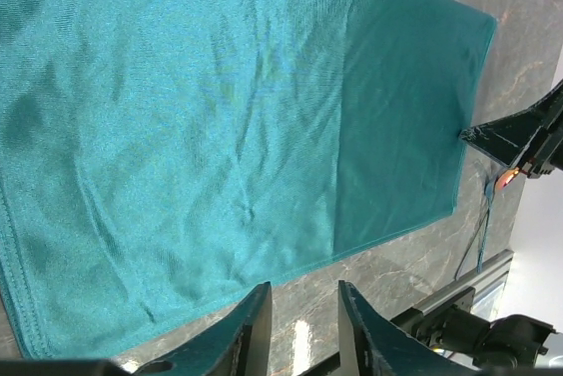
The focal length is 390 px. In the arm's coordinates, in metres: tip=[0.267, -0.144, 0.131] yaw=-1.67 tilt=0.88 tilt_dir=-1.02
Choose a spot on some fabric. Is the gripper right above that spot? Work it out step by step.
Fabric: at (188, 152)
Spot straight below the gripper: (158, 214)
Gap right in the picture ≈ 0.023 m
Gap up in the picture ≈ 0.033 m
Picture right, in the arm's axes = (cos(yaw), sin(yaw)) = (cos(-1.67), sin(-1.67)) = (-0.099, -0.995)
Picture up, in the arm's axes = (-sin(yaw), cos(yaw)) = (0.995, -0.099)
Move = gap right × picture right + gap up × picture up = 0.023 × (-0.099, -0.995) + 0.033 × (0.995, -0.099) = (0.031, -0.026) m
Goal = tip + move = (0.267, -0.144) + (0.031, -0.026) = (0.298, -0.170) m
Distance to move = √(0.031² + (-0.026)²) = 0.040 m
Lined up (within 0.02 m)? 0.040 ≥ 0.02, so no
